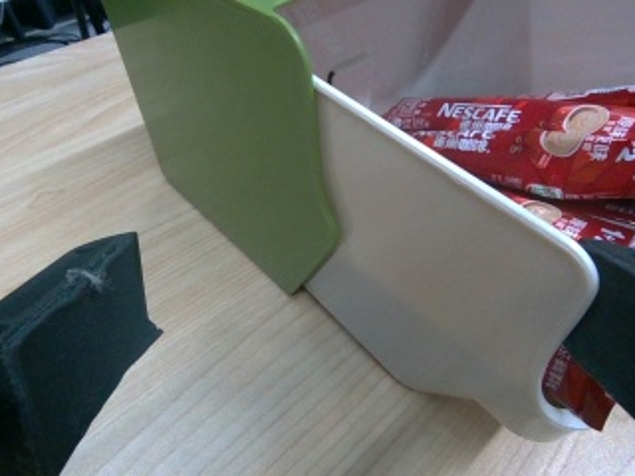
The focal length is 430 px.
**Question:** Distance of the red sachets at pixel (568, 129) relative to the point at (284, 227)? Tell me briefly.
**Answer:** They're about 4.3 in apart.

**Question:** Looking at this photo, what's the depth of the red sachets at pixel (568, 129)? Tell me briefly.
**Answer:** I'd estimate 6.2 in.

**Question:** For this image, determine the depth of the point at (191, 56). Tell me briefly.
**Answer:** 5.9 in from the camera.

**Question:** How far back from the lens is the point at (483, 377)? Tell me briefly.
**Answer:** About 4.6 in.

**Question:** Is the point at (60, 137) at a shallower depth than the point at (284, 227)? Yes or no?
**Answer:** no

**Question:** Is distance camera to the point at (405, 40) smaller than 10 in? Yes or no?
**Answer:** yes

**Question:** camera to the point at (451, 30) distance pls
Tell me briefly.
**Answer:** I'd say 8.4 in.

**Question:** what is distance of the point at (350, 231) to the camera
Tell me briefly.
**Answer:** 5.4 in or so.

